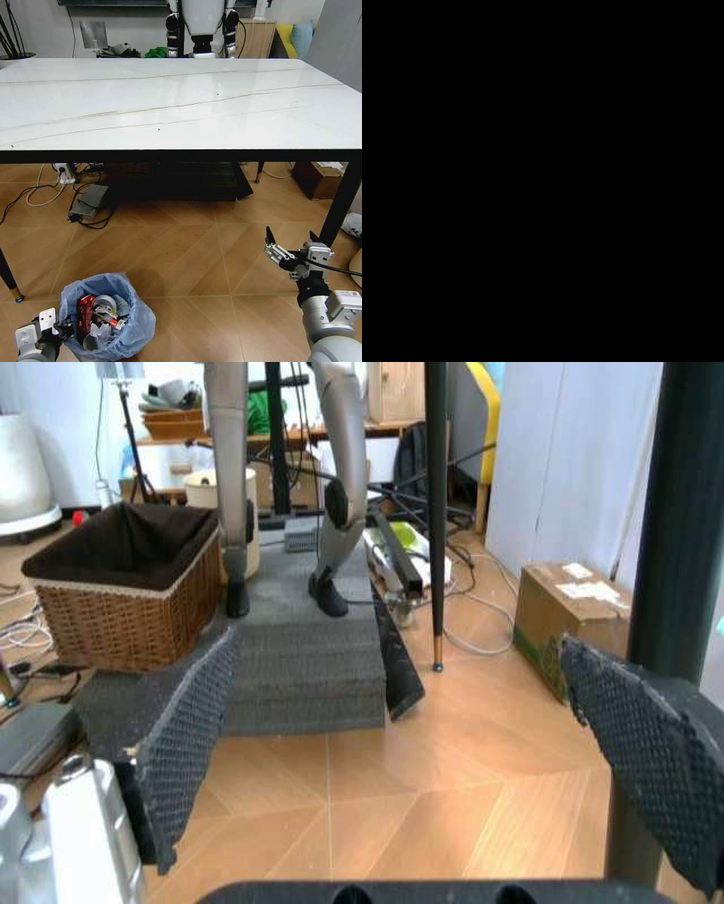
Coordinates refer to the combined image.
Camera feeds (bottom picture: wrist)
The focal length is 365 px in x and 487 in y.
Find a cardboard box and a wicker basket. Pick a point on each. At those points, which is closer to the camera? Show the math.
Cardboard box: pixel (572, 623), depth: about 95.5 cm
Wicker basket: pixel (124, 595), depth: about 85.9 cm
Depths: 85.9 < 95.5
Closer: wicker basket
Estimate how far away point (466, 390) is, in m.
2.016
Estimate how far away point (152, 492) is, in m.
2.135
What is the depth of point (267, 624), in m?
1.148
